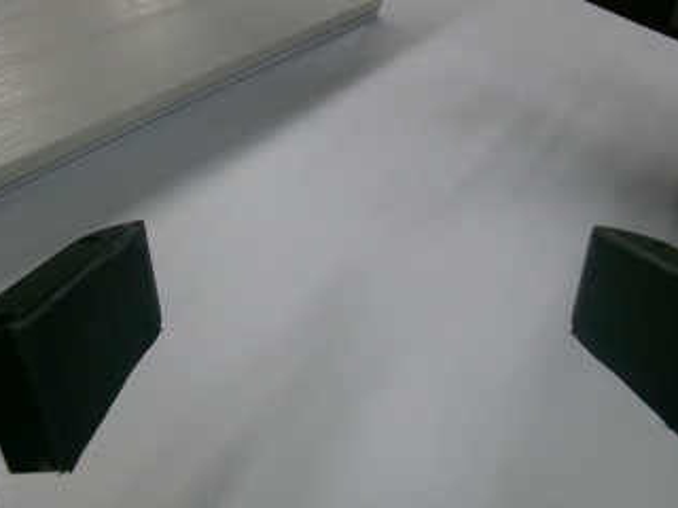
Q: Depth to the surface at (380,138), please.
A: Depth: 270 mm.
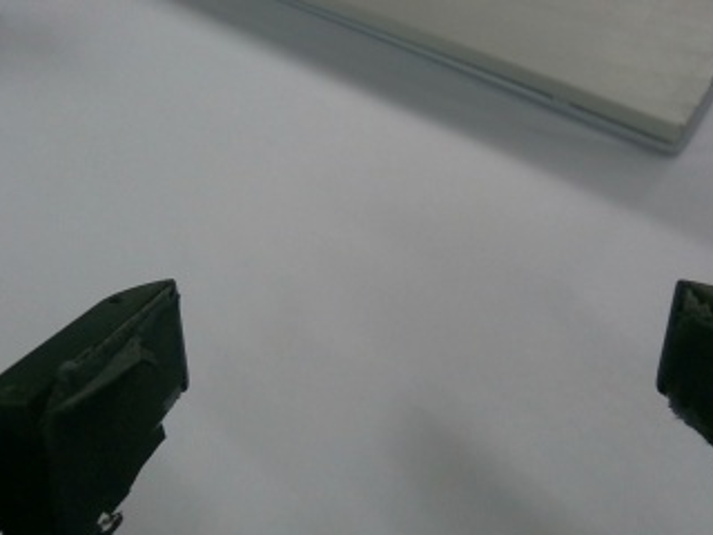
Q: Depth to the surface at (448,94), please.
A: Depth: 257 mm.
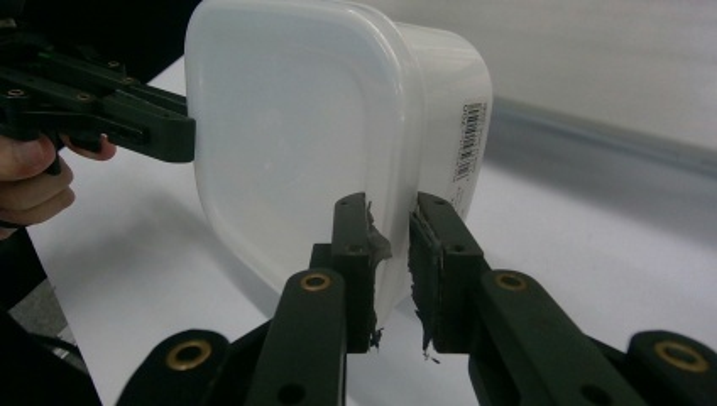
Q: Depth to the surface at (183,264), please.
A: Depth: 264 mm.
